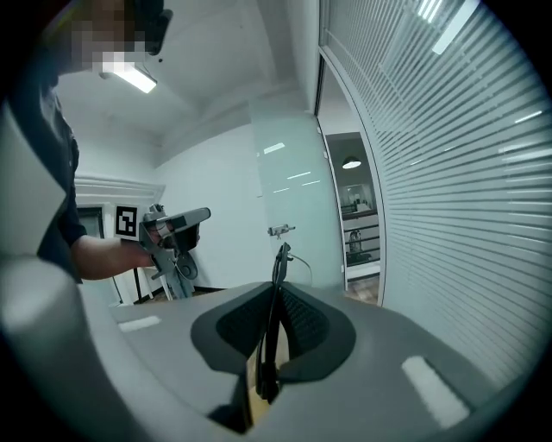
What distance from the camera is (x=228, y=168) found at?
180.0 centimetres

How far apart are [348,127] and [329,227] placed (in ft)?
4.96

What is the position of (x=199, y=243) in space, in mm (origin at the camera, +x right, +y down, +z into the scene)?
(-1287, 415, 1992)

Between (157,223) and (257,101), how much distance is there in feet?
4.92

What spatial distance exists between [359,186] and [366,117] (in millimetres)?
1902

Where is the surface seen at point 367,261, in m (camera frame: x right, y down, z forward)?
(1.470, 0.683, 1.771)

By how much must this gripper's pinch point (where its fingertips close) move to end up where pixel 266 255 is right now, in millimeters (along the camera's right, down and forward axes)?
(-133, 480, 1692)

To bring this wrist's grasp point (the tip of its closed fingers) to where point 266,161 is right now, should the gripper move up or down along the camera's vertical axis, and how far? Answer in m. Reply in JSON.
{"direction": "up", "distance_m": 0.554}

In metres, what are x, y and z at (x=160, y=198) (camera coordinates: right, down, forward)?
(-2.361, -0.400, 2.137)

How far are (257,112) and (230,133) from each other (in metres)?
0.92

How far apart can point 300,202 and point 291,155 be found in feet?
1.58

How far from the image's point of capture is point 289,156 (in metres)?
1.21

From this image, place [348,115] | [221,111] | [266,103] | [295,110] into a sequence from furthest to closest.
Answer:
1. [221,111]
2. [348,115]
3. [295,110]
4. [266,103]

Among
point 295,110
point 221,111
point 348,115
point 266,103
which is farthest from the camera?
point 221,111

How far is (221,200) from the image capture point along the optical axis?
1855 millimetres

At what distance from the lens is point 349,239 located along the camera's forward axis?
1792 millimetres

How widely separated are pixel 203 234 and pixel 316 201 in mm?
1805

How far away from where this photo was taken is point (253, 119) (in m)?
1.04

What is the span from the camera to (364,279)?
1.59m

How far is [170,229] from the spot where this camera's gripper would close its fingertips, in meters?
0.21

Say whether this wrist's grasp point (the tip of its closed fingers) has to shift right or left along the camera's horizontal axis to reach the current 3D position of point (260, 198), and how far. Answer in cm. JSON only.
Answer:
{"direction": "left", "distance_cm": 20.9}

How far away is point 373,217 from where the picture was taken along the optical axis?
1689 millimetres

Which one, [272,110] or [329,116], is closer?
[272,110]

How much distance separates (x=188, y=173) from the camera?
1.96 m

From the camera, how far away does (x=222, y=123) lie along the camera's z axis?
5.886 feet

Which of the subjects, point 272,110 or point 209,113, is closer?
point 272,110

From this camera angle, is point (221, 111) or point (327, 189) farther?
point (221, 111)
